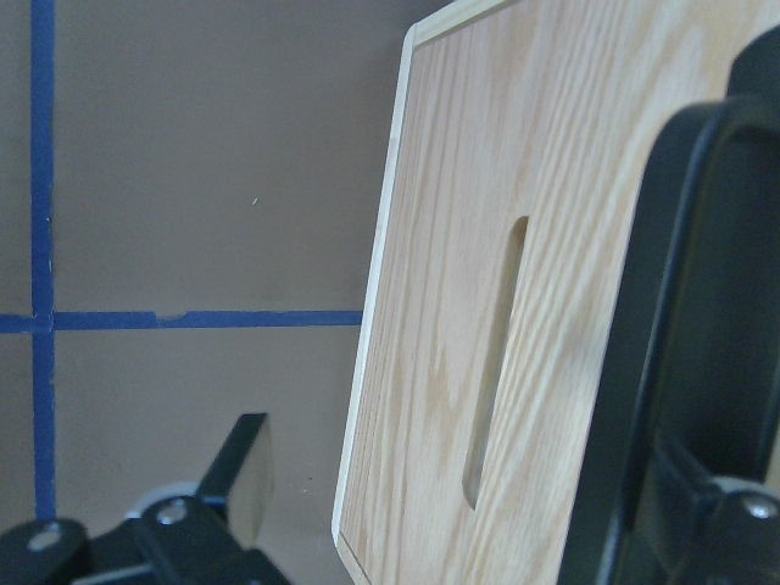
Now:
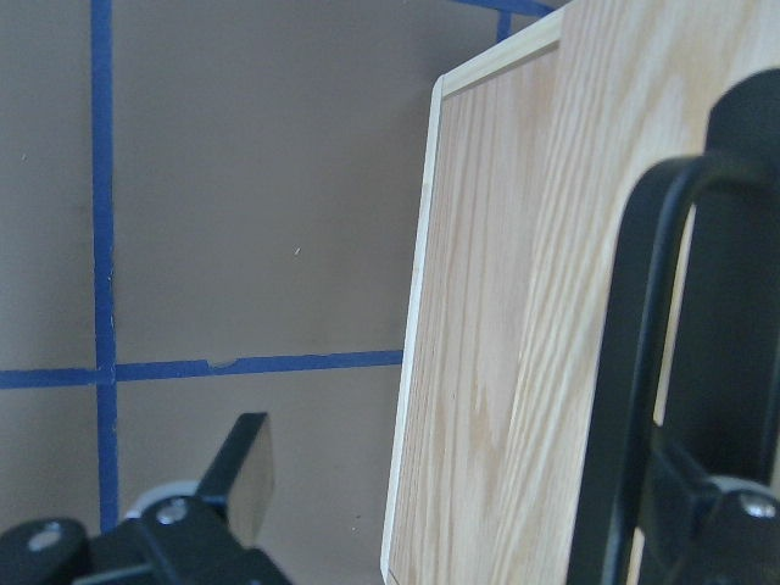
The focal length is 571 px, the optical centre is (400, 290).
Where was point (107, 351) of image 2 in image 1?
[45, 297]
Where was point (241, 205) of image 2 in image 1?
[196, 148]
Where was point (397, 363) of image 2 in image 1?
[356, 324]
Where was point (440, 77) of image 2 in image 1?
[413, 25]
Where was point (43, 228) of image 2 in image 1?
out of view
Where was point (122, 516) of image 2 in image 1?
[59, 472]
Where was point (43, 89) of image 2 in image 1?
out of view
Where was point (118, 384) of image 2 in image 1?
[57, 333]
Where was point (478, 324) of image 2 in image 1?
[440, 283]
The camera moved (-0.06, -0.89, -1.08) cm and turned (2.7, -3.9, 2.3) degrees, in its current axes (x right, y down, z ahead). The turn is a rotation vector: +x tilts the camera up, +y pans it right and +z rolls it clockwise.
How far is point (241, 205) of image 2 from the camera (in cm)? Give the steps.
Same point in image 1: (196, 148)
Lens distortion: small
Without the rotation = (196, 148) rotated by (-2.7, 3.9, -2.3) degrees = (236, 186)
Parallax in y = 186 − 205 = -19 px
Pixels from centre = 186 − 290 = -104 px
Depth = (focal length × move down − pixels from centre × move ahead) / parallax = (571 × (-0.89) − (-104) × (-1.08)) / (-19) = (-508.19 − 112.32) / (-19) = -620.51 / (-19) = 32.7 cm
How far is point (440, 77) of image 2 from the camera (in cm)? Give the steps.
Same point in image 1: (413, 25)
Lens distortion: small
Without the rotation = (413, 25) rotated by (-2.7, 3.9, -2.3) degrees = (441, 55)
Parallax in y = 55 − 77 = -22 px
Pixels from centre = 55 − 290 = -235 px
Depth = (focal length × move down − pixels from centre × move ahead) / parallax = (571 × (-0.89) − (-235) × (-1.08)) / (-22) = (-508.19 − 253.8) / (-22) = -761.99 / (-22) = 34.6 cm
